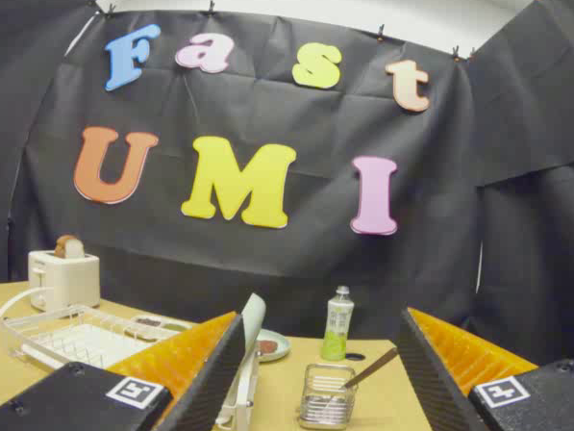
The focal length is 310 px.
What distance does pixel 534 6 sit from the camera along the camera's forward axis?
54.7 cm

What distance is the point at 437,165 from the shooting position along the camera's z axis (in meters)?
1.040

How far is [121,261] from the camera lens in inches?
36.97

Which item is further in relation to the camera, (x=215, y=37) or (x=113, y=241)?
(x=215, y=37)

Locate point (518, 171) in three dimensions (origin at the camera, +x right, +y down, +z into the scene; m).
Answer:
(0.733, -0.147, 0.776)

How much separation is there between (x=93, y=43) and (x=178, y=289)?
4.122 feet

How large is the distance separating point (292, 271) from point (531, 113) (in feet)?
3.231

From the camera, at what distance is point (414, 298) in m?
0.985

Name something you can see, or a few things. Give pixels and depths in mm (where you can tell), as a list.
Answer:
- pale plate (254, 324)
- white toaster (64, 277)
- wire basket (327, 397)
- small white dish rack (241, 408)
- green bottle (336, 321): 671 mm
- larger white drying rack (69, 334)

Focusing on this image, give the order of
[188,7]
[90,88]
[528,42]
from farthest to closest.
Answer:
1. [188,7]
2. [90,88]
3. [528,42]

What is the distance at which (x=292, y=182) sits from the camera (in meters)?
1.027

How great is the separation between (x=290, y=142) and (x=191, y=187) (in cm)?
37.8

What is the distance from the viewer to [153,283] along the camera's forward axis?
94.2 cm

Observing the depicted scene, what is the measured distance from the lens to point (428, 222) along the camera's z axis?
3.338 ft

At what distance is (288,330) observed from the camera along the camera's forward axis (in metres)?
0.960

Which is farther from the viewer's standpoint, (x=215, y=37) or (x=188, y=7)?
(x=188, y=7)

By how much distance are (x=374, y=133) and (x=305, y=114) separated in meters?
0.264

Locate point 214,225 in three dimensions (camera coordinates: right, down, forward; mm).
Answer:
(-234, 40, 988)
